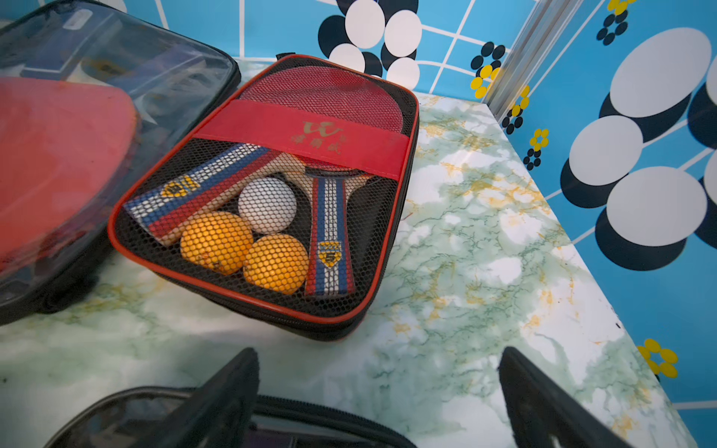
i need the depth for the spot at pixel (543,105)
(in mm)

The spot at pixel (543,105) sits about 389 mm away.

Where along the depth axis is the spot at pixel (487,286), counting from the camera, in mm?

225 mm or so.

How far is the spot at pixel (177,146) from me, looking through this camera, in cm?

The depth is 18.2 cm.

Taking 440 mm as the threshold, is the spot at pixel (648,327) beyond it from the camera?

nope

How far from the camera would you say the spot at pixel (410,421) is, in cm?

Estimated at 15.4 cm.

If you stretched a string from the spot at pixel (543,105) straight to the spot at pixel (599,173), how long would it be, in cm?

13.7 cm or so.

